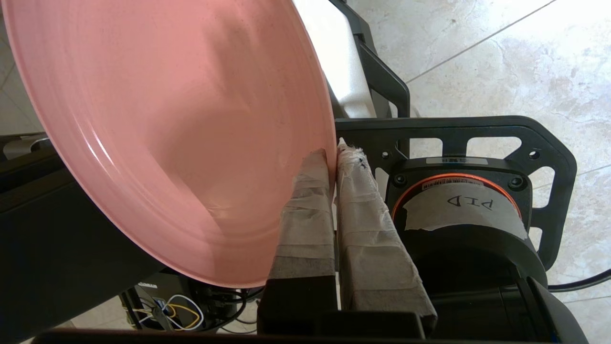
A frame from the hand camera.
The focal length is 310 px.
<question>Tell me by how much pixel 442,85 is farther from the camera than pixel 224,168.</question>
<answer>Approx. 0.409 meters.</answer>
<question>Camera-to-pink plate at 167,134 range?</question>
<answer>Approx. 0.209 meters.</answer>
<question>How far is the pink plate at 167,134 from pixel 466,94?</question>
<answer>Approx. 0.591 meters.</answer>
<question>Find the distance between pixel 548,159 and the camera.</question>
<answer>Approx. 0.213 meters.</answer>
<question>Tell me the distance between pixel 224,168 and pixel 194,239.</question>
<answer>Approx. 0.054 meters.</answer>
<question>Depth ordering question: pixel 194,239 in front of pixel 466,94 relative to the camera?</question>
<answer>Yes.</answer>
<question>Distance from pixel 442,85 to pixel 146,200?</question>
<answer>Approx. 0.589 meters.</answer>
